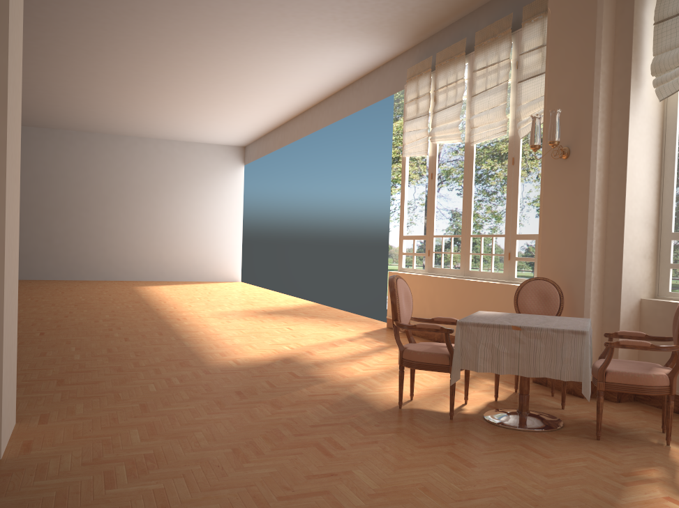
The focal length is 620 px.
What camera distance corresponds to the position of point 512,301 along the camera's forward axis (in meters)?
6.19

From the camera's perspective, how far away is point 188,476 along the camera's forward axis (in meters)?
2.94

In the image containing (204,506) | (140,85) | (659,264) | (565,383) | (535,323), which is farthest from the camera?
(140,85)

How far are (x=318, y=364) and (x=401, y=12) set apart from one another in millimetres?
4448

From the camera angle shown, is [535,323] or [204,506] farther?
[535,323]

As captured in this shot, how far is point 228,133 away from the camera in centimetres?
1621

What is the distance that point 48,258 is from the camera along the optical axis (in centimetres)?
1644

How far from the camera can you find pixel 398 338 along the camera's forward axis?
4.32 metres

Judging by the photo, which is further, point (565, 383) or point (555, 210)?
point (555, 210)

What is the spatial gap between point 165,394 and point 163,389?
0.45 ft

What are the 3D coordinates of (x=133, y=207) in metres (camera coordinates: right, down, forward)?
(-5.71, -1.29, 17.22)

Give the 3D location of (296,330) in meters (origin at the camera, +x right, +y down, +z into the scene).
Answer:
(-0.57, 1.01, 8.16)

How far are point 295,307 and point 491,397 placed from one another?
677 cm

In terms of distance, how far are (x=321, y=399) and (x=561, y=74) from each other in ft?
10.8

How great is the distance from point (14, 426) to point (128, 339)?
135 inches

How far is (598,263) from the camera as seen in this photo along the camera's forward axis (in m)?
4.82

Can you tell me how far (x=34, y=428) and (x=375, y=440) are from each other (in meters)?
1.99

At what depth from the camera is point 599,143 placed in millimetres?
4791

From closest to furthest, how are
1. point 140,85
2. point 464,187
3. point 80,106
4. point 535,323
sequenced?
point 535,323
point 464,187
point 140,85
point 80,106

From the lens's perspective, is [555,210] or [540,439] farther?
[555,210]

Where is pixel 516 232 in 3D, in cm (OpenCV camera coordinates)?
(183, -22, 640)

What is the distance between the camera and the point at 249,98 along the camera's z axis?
1228 cm

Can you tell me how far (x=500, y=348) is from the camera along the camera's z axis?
12.4 feet
